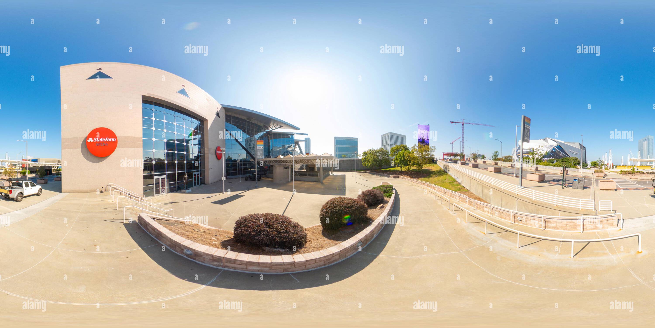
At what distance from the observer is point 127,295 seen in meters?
4.35

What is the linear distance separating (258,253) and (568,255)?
9588 mm

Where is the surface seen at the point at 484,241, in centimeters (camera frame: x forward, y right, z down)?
(770, 605, 296)

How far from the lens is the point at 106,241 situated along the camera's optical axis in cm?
657

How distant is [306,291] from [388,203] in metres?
9.41

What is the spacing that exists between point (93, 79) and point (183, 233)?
17.5 metres

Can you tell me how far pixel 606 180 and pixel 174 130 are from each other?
41.5 m

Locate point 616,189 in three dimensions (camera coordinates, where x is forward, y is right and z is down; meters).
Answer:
(14.85, 21.43, 1.86)

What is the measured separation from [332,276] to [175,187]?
2140 cm

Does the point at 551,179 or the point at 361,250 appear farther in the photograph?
the point at 551,179

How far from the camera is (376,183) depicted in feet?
97.5

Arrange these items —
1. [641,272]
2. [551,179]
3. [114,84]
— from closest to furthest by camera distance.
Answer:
[641,272], [114,84], [551,179]

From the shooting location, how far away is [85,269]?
5.15 metres

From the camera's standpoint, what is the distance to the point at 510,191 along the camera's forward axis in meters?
14.0

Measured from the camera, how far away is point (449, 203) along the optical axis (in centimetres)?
1359

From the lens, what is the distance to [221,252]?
5.38 meters

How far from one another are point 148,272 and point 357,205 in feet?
24.3

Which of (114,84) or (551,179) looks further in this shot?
(551,179)

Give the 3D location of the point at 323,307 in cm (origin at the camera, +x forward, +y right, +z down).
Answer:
(428, -8, 307)

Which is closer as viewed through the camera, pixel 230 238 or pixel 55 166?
pixel 230 238

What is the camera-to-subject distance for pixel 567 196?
41.8 feet

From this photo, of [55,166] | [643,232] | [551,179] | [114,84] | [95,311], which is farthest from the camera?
[55,166]

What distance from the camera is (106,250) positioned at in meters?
6.07
